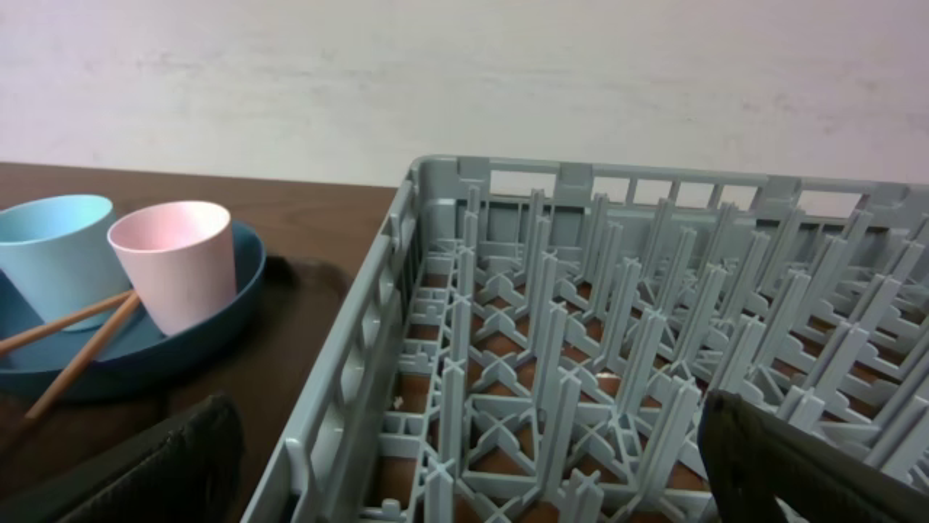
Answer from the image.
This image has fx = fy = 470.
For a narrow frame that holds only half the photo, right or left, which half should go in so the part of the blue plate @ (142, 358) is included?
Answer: Left.
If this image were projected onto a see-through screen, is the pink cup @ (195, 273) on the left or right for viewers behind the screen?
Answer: Right.
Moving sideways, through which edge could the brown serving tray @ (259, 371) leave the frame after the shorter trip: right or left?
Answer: Left.
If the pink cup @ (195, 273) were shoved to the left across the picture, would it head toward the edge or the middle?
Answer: The edge.
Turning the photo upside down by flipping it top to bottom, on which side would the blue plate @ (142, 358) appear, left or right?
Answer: Left.
